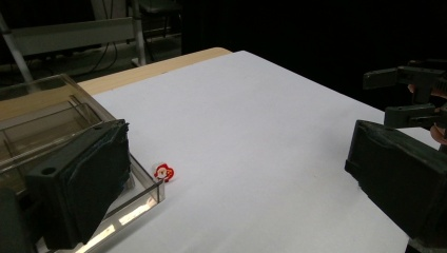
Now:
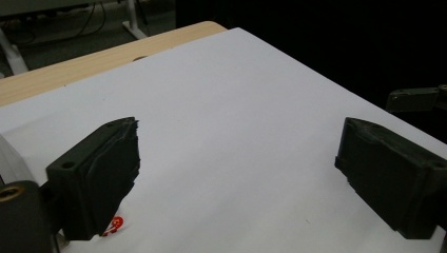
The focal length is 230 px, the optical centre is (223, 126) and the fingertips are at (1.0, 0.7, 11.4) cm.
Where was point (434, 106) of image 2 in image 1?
[397, 82]
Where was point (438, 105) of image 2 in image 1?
[400, 81]
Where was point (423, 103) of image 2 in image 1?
[390, 79]
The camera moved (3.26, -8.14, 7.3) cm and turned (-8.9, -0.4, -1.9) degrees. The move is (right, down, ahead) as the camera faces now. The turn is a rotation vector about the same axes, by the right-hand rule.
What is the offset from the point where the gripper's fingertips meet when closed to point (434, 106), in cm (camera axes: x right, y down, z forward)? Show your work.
Match in image 1: (397, 82)
Lens distortion: small
Without the rotation = (397, 82) rotated by (8.9, 0.4, 1.9) degrees = (409, 49)
Shift in y = 49 − 106 = -57 px
Pixels from centre = 49 − 126 = -77 px
Depth = (focal length × move down − pixels from centre × move ahead) ÷ shift = (230 × (-8.14) − (-77) × 7.3) ÷ (-57) = (-1872.2 − (-562.1)) ÷ (-57) = -1310.1 ÷ (-57) = 23.0 cm
Right of the camera ≈ 21.4 cm
Down from the camera ≈ -2.0 cm
From the fingertips = (right, down, depth) − fingertips = (21.4, -2.0, 23.0) − (1.0, 0.7, 11.4) = (20.4, -2.7, 11.6) cm
If I closed now, would that point be between the fingertips? no
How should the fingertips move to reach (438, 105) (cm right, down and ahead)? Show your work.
Match in image 1: (400, 81)
Lens distortion: small
Without the rotation = (400, 81) rotated by (8.9, 0.4, 1.9) degrees = (412, 48)
Shift in y = 48 − 105 = -57 px
Pixels from centre = 48 − 126 = -78 px
Depth = (focal length × move down − pixels from centre × move ahead) ÷ shift = (230 × (-8.14) − (-78) × 7.3) ÷ (-57) = (-1872.2 − (-569.4)) ÷ (-57) = -1302.8 ÷ (-57) = 22.9 cm
Right of the camera ≈ 21.6 cm
Down from the camera ≈ -2.1 cm
From the fingertips = (right, down, depth) − fingertips = (21.6, -2.1, 22.9) − (1.0, 0.7, 11.4) = (20.6, -2.8, 11.5) cm
If I closed now, would that point be between the fingertips? no
